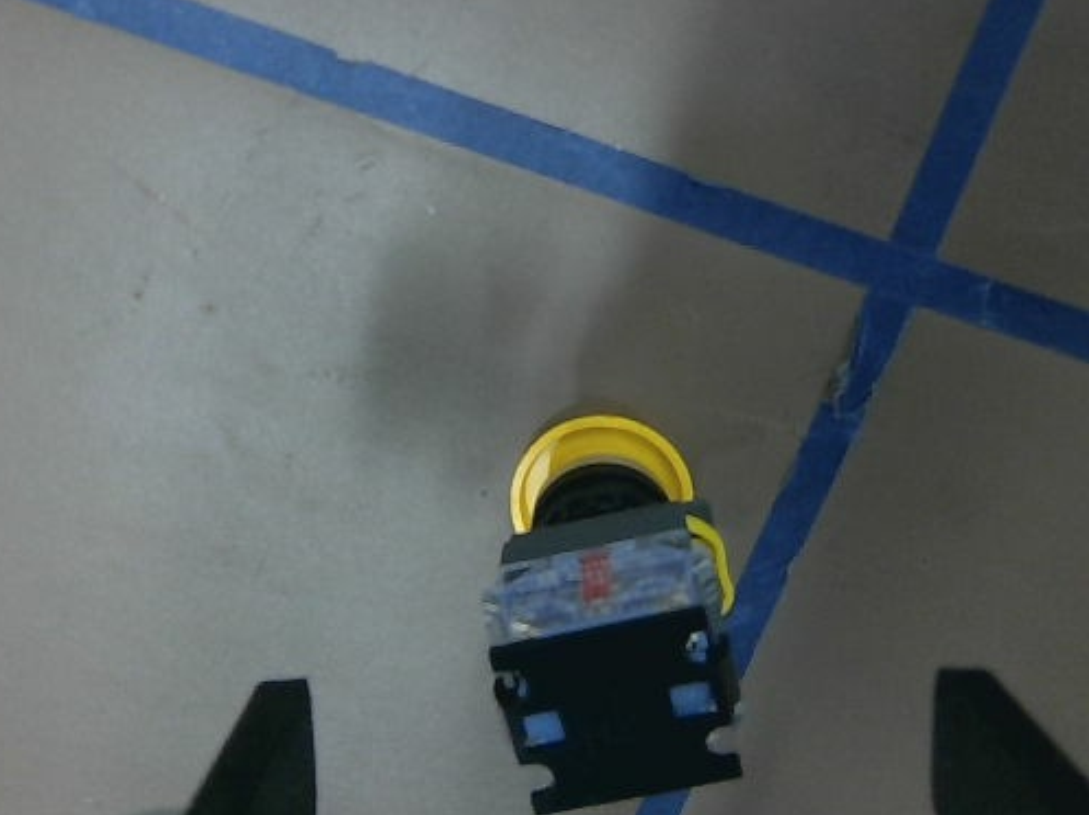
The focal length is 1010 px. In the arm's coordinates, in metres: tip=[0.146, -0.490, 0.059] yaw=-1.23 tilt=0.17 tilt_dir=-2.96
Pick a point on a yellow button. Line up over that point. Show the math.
Yellow button: pixel (608, 625)
Going straight down, the gripper lands at: (614, 696)
Offset right in the image ≈ -0.002 m
Offset up in the image ≈ 0.019 m
Image right, in the arm's axes = (cos(yaw), sin(yaw)) = (cos(-1.23), sin(-1.23)) = (0.334, -0.942)
Image up, in the arm's axes = (-sin(yaw), cos(yaw)) = (0.942, 0.334)
Move = offset right · image right + offset up · image up = -0.002 · (0.334, -0.942) + 0.019 · (0.942, 0.334) = (0.017, 0.008) m
Goal = tip + move = (0.146, -0.490) + (0.017, 0.008) = (0.163, -0.482) m
Length of the move = √(0.017² + 0.008²) = 0.019 m
Lined up already (within 0.02 m)? 0.019 < 0.02, so yes
